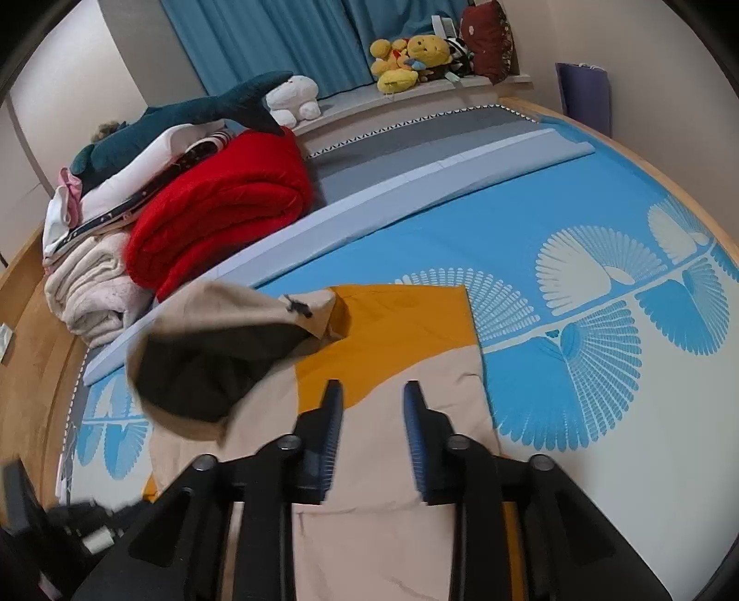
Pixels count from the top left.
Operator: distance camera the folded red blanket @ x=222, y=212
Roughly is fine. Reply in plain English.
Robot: Approximately 57 cm.
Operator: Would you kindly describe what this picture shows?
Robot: A pair of black gripper arms reaches over a beige and mustard garment laid on a blue and white patterned bed, with folded bedding and plush toys behind it.
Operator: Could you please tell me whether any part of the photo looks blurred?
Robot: Yes, the raised part of the garment on the left and the dark gripper at the lower left look blurred.
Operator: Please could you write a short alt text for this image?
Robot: Robot grippers above a two-tone garment spread out on a bed with a patterned sheet.
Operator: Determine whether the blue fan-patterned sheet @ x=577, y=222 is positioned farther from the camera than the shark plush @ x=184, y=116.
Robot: No
